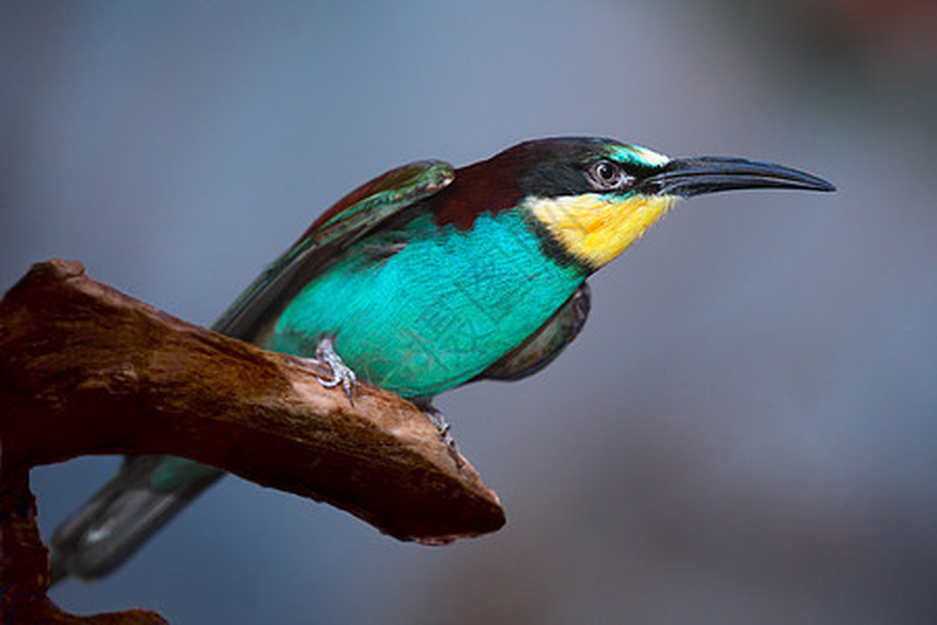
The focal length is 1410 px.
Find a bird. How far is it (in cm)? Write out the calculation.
Position in the image: (432, 294)
Edges: (51, 544), (794, 169)
Apparent span = sqrt((794 - 51)^2 + (544 - 169)^2) = 832 px
Physical span ≈ 18.5 cm
Distance from the camera = focal length * physical span / apparent span = 1410 * 18.5 / 832 = 31.4 cm
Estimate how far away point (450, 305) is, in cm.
31.1
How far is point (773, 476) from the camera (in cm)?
41.6
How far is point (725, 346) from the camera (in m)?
0.42
